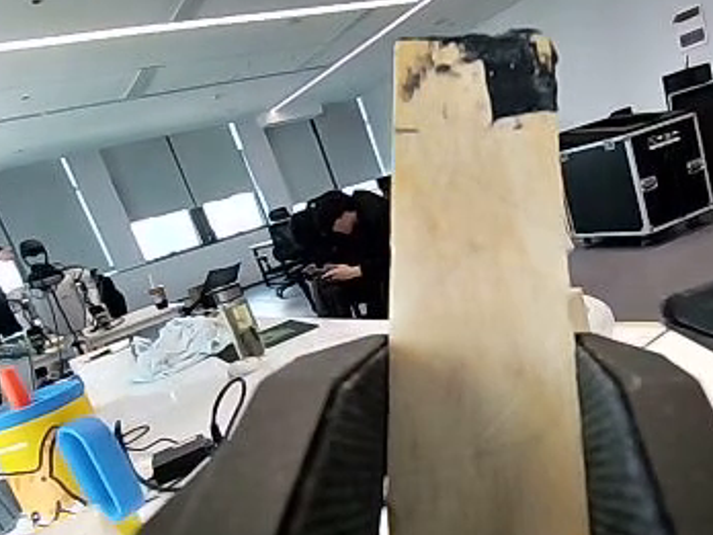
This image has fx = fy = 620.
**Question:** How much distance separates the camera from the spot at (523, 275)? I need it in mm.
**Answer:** 91

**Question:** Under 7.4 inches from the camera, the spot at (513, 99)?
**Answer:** Yes

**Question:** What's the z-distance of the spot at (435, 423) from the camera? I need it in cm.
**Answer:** 8.8

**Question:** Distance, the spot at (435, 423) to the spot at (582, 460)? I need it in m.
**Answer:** 0.022

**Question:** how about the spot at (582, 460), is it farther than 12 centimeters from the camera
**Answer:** No

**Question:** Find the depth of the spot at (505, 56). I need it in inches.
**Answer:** 4.0

